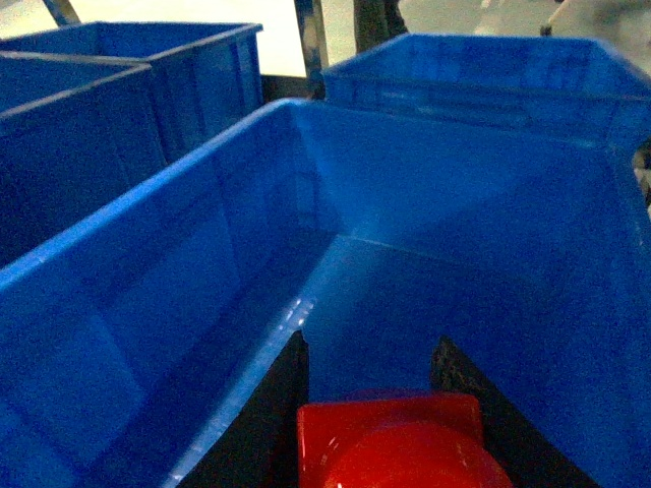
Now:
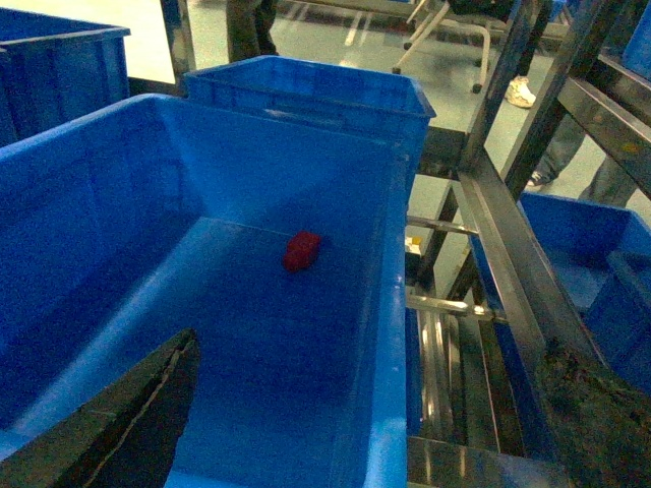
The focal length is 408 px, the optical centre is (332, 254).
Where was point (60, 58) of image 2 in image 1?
[198, 65]
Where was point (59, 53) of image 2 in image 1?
[197, 60]
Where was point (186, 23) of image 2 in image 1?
[318, 8]
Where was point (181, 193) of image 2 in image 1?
[317, 209]
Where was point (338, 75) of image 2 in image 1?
[493, 48]
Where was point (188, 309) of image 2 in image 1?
[329, 360]
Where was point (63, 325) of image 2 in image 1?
[198, 375]
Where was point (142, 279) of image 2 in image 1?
[278, 316]
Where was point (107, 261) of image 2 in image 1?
[241, 293]
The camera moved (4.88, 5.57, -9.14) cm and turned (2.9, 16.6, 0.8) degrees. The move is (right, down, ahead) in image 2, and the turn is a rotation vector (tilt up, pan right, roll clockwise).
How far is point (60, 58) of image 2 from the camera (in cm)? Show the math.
Match in image 1: (198, 65)
Lens distortion: small
Without the rotation = (198, 65) rotated by (-2.9, -16.6, -0.8) degrees = (51, 66)
Shift in x = 51 - 60 = -9 px, too small to triangulate
Depth ≈ 71.4 cm
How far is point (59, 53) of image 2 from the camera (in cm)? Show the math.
Match in image 1: (197, 60)
Lens distortion: small
Without the rotation = (197, 60) rotated by (-2.9, -16.6, -0.8) degrees = (50, 60)
Shift in x = 50 - 59 = -9 px, too small to triangulate
Depth ≈ 70.8 cm
